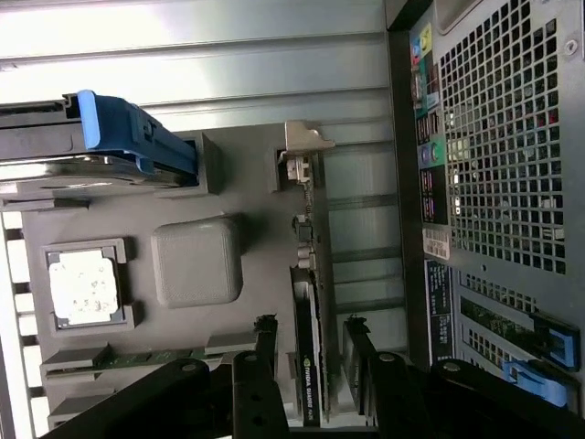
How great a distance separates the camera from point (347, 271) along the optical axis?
0.272 m

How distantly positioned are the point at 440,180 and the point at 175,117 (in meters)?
0.187

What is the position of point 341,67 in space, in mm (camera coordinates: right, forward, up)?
(36, 259, 113)

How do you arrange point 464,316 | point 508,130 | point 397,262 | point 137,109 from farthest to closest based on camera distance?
point 397,262 > point 464,316 > point 508,130 > point 137,109

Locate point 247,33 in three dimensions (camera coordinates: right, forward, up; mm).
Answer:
(-32, 256, 137)

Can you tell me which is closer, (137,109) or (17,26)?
(137,109)

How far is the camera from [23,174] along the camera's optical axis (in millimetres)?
115

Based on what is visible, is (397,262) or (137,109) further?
(397,262)

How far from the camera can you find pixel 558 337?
134 millimetres

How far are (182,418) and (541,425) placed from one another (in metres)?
0.081

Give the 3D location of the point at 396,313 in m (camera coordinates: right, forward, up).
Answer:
(0.080, 0.273, -0.068)

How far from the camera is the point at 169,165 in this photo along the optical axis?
16.8cm

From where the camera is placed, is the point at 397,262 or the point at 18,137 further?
the point at 397,262

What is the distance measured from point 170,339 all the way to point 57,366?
0.073 m

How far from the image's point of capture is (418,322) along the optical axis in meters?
0.261

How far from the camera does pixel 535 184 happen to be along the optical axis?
0.471 feet

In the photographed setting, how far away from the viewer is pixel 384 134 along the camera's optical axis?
0.264 metres

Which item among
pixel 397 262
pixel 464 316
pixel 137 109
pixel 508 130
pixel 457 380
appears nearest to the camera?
pixel 457 380

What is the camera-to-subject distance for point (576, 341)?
0.417 feet

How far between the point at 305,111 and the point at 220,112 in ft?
0.203

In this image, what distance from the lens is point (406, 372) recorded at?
9.6 cm

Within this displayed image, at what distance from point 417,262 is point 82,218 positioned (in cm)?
24.1

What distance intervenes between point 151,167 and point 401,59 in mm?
190
